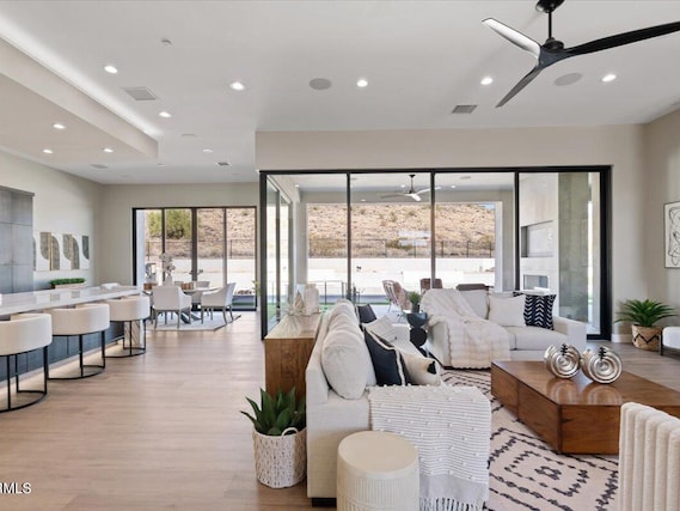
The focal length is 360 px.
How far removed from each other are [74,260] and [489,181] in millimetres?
8919

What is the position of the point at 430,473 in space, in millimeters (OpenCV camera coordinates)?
(450, 1083, 1821)

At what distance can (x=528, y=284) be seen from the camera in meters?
6.41

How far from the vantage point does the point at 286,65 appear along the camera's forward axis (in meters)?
3.75

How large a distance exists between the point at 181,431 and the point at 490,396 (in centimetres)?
274

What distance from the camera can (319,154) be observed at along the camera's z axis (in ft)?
18.9

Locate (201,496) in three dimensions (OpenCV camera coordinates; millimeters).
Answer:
(-784, 1355, 2017)

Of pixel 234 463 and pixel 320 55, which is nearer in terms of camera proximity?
pixel 234 463

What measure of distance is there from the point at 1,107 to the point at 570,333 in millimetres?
6834

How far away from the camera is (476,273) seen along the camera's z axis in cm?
635

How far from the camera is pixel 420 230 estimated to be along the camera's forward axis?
625 centimetres

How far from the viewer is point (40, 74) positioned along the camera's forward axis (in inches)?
138

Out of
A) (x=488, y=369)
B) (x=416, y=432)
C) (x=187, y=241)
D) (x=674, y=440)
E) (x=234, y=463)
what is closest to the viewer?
(x=674, y=440)

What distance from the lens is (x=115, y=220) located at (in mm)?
9203

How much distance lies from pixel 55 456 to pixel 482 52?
487 centimetres

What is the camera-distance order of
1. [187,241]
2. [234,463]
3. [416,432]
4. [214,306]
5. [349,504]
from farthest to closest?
[187,241] → [214,306] → [234,463] → [416,432] → [349,504]

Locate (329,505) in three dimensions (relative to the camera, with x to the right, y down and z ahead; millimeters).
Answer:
(-60, 1337, 1938)

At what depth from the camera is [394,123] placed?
552 centimetres

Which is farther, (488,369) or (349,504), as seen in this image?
(488,369)

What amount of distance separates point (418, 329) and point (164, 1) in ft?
13.0

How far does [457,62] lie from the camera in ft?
12.5

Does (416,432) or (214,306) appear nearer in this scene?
(416,432)

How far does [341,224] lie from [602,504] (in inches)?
190
